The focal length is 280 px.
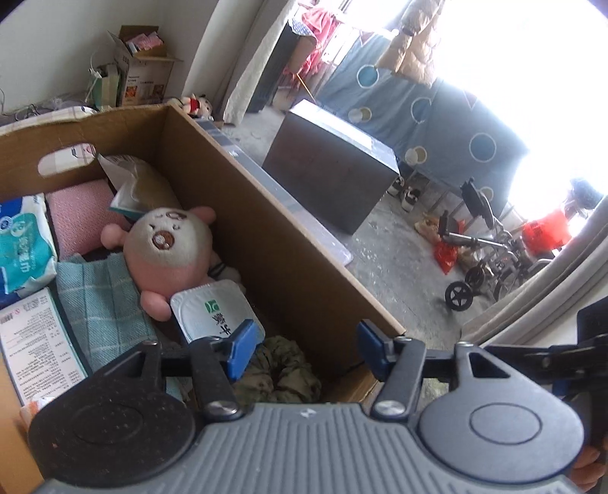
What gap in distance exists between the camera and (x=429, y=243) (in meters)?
1.782

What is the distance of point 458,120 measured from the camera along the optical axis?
1.643 meters

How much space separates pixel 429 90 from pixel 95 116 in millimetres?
2139

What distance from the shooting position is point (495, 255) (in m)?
1.413

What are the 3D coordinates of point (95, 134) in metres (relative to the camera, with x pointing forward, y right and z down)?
(0.230, -0.239, -0.140)

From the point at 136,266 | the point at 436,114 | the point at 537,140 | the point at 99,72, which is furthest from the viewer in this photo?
the point at 436,114

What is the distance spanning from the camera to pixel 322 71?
218.9cm

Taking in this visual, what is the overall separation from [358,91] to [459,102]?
0.823 meters

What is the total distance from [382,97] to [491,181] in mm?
1047

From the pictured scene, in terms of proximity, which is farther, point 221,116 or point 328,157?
point 221,116

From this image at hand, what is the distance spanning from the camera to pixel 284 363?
0.768ft

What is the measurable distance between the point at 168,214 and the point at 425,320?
1267 millimetres

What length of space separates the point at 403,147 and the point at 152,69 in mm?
1824

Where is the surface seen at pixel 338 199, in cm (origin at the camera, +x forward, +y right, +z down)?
(128.1, 14.3, -27.2)

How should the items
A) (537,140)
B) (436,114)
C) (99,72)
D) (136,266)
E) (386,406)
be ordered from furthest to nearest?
1. (436,114)
2. (537,140)
3. (99,72)
4. (136,266)
5. (386,406)

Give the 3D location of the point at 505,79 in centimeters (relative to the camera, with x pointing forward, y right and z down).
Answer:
(129.6, 136.6, -123.4)

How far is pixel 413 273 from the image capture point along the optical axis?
1452 millimetres

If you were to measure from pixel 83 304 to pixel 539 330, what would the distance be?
4.028 feet

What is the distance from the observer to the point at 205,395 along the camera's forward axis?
0.064m

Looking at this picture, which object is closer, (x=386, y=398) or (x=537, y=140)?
(x=386, y=398)

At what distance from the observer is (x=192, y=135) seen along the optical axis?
0.274 meters

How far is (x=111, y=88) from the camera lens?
42.78 inches
